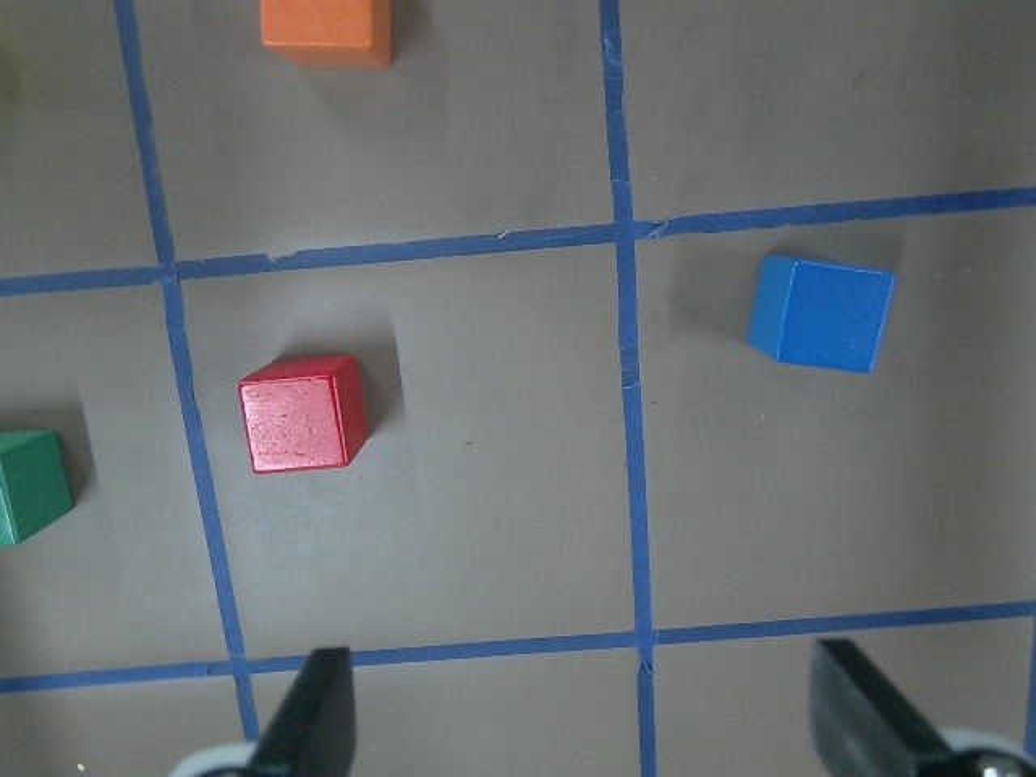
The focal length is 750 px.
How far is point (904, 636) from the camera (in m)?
0.447
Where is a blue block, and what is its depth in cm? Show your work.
Location: (818, 314)
Endpoints: (755, 304), (884, 324)
Size in pixels = √((884 - 755)² + (324 - 304)²) = 131 px
Physical size ≈ 6.3 cm
Distance = focal length · physical size / size in pixels = 750 · 6.3 / 131 = 36.1 cm
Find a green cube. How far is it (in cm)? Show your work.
Location: (34, 484)
Endpoints: (36, 431), (36, 531)
Size in pixels = 531 - 431 = 100 px
Physical size ≈ 5.4 cm
Distance = focal length · physical size / size in pixels = 750 · 5.4 / 100 = 40.5 cm
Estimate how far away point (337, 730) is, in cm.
13.4
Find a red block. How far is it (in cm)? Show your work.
Location: (303, 403)
Endpoints: (245, 423), (364, 407)
Size in pixels = √((364 - 245)² + (423 - 407)²) = 120 px
Physical size ≈ 6.2 cm
Distance = focal length · physical size / size in pixels = 750 · 6.2 / 120 = 38.8 cm
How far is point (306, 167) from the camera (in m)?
0.389
